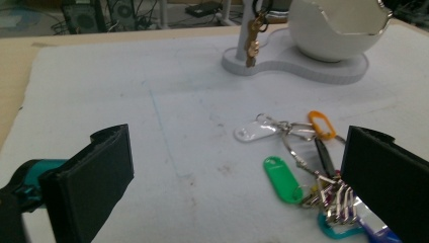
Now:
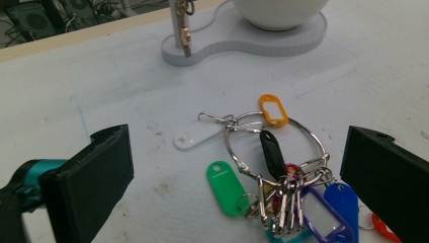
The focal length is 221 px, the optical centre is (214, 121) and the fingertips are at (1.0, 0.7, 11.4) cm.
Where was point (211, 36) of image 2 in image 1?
[267, 55]
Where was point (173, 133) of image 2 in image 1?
[233, 126]
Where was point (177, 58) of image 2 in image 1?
[237, 67]
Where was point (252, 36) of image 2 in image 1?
[302, 62]
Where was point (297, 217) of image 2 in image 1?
[351, 211]
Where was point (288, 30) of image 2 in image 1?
[334, 63]
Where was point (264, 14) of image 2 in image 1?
[317, 44]
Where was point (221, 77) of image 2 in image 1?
[274, 90]
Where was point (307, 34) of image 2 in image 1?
[351, 69]
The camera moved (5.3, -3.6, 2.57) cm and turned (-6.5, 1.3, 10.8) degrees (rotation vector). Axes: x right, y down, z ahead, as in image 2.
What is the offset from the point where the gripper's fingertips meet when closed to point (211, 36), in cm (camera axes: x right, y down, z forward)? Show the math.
Match in image 1: (267, 55)
Lens distortion: small
Without the rotation = (267, 55) rotated by (6.5, -1.3, -10.8) degrees = (248, 18)
Parallax in x = 248 - 211 = 37 px
Pixels from centre = 248 - 214 = 34 px
Depth = (focal length * move right - pixels from centre * move ahead) / parallax = (221 * 5.3 - 34 * 2.57) / 37 = (1171.3 - 87.38) / 37 = 1083.92 / 37 = 29.3 cm
Right of the camera = (x - centre x) * depth / focal length = (211 - 214) * 29.3 / 221 = -0.4 cm
Down from the camera = (y - centre y) * depth / focal length = (36 - 121) * 29.3 / 221 = -11.3 cm
From the fingertips = (right, down, depth) - fingertips = (-0.4, -11.3, 29.3) - (1.0, 0.7, 11.4) = (-1.4, -12.0, 17.9) cm
Between the fingers? no
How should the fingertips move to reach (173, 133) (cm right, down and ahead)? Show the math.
Match in image 1: (233, 126)
Lens distortion: small
Without the rotation = (233, 126) rotated by (6.5, -1.3, -10.8) degrees = (226, 98)
Parallax in x = 226 - 173 = 53 px
Pixels from centre = 226 - 214 = 12 px
Depth = (focal length * move right - pixels from centre * move ahead) / parallax = (221 * 5.3 - 12 * 2.57) / 53 = (1171.3 - 30.84) / 53 = 1140.46 / 53 = 21.5 cm
Right of the camera = (x - centre x) * depth / focal length = (173 - 214) * 21.5 / 221 = -4.0 cm
Down from the camera = (y - centre y) * depth / focal length = (133 - 121) * 21.5 / 221 = 1.2 cm
From the fingertips = (right, down, depth) - fingertips = (-4.0, 1.2, 21.5) - (1.0, 0.7, 11.4) = (-5.0, 0.5, 10.1) cm
Between the fingers? no
